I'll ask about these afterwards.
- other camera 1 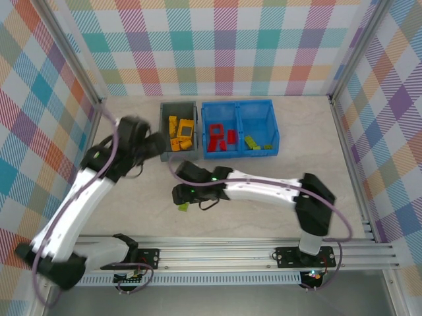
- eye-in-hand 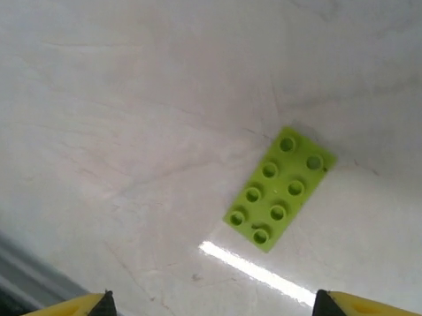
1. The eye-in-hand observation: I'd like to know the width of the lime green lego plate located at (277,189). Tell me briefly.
About 3 cm, judging by the image.
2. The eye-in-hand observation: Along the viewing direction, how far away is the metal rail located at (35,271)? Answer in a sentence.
It's roughly 28 cm from the lens.
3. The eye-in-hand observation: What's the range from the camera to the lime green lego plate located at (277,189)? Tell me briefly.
About 18 cm.
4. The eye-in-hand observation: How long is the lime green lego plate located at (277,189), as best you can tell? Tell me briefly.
Approximately 6 cm.
